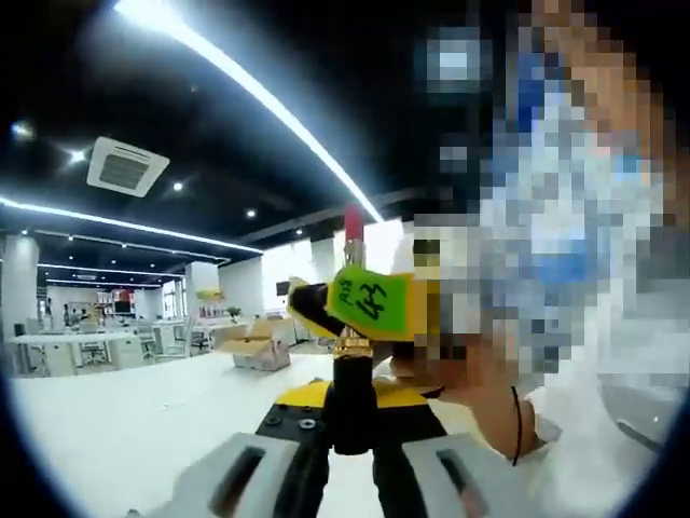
> Would you say the surface at (x=275, y=161) lies more than 400 cm from where the camera is?
no
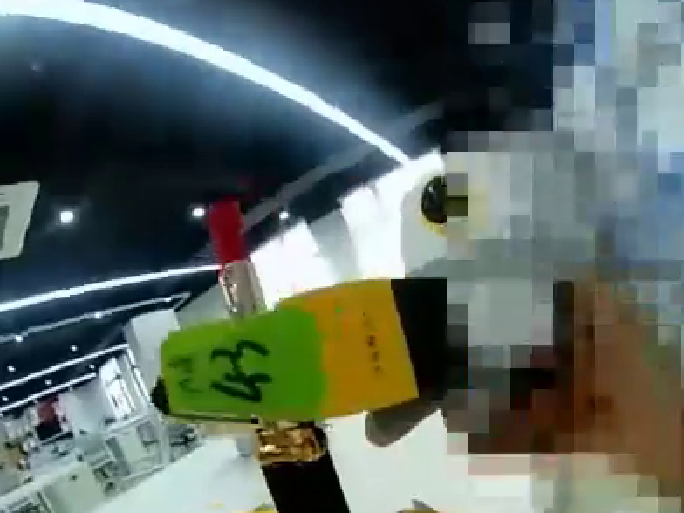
> Would you say the surface at (x=386, y=501) lies more than 53 cm from where the camera is?
no
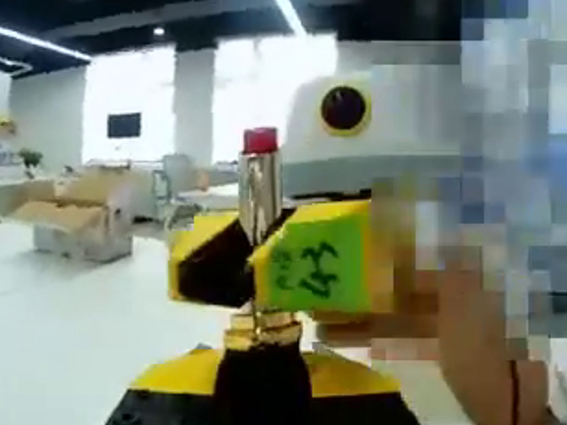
> Would you say the surface at (x=76, y=235) lies more than 40 cm from where the camera is?
yes
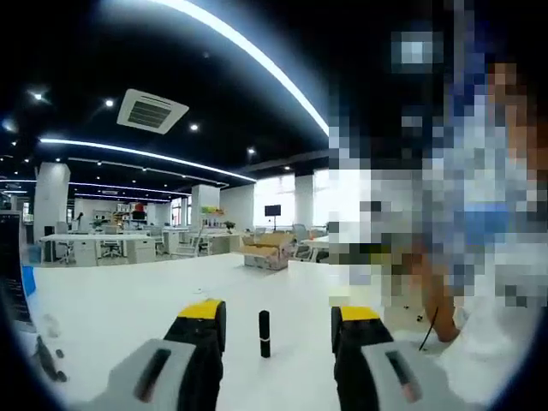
> Would you say the surface at (x=297, y=145) lies more than 860 cm from where the camera is?
no
